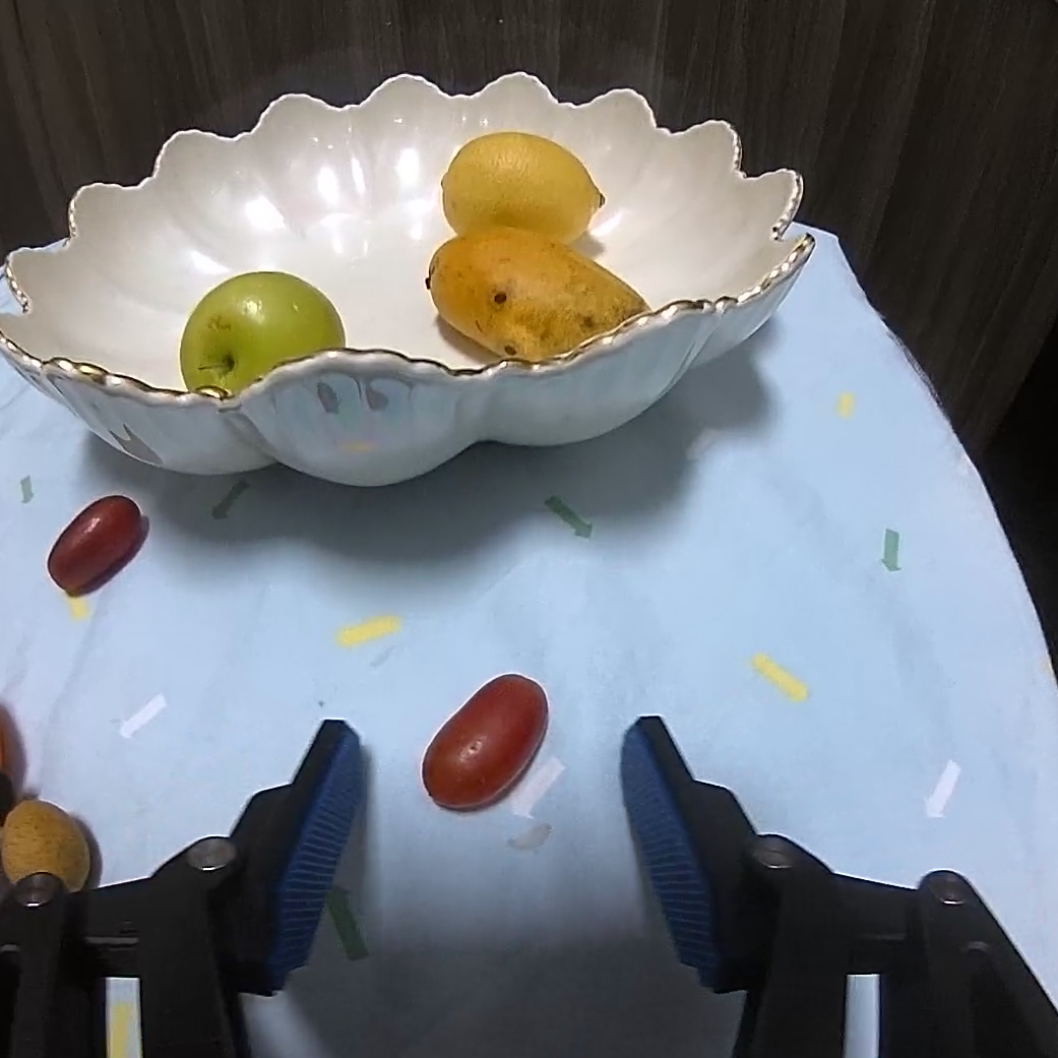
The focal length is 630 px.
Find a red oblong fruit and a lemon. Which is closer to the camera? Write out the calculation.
Red oblong fruit: at (478, 755), depth ~ 11.7 cm
Lemon: at (522, 182), depth ~ 20.3 cm
Comparison: 11.7 < 20.3
Closer: red oblong fruit
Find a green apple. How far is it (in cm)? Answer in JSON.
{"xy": [252, 324], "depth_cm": 14.9}
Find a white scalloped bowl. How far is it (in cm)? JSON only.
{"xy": [330, 195], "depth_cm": 26.9}
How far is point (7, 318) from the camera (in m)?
0.13
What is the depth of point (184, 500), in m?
0.17
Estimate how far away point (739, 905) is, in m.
0.07
